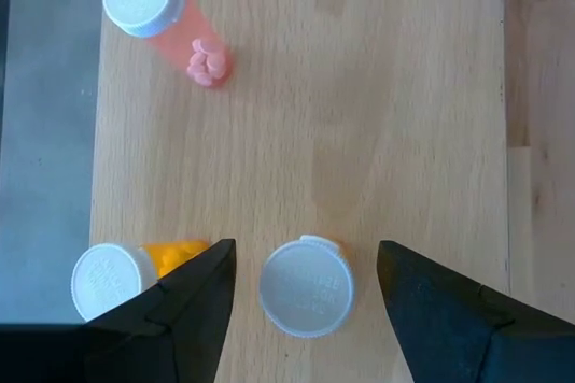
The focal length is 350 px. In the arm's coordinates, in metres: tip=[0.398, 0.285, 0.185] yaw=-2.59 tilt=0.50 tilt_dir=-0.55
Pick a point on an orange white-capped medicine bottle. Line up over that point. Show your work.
Orange white-capped medicine bottle: at (168, 22)
Where the gripper would land: (314, 257)
Gap right in the picture ≈ -0.047 m
Gap up in the picture ≈ 0.080 m
Picture right, in the arm's axes = (cos(yaw), sin(yaw)) = (cos(-2.59), sin(-2.59)) = (-0.852, -0.524)
Picture up, in the arm's axes = (-sin(yaw), cos(yaw)) = (0.524, -0.852)
Move = gap right * picture right + gap up * picture up = -0.047 * (-0.852, -0.524) + 0.080 * (0.524, -0.852) = (0.082, -0.044) m
Target = tip + move = (0.398, 0.285) + (0.082, -0.044) = (0.480, 0.241) m
Length of the move = sqrt(0.082^2 + (-0.044)^2) = 0.093 m
Lined up before the move (within 0.02 m)? 0.093 >= 0.02, so no
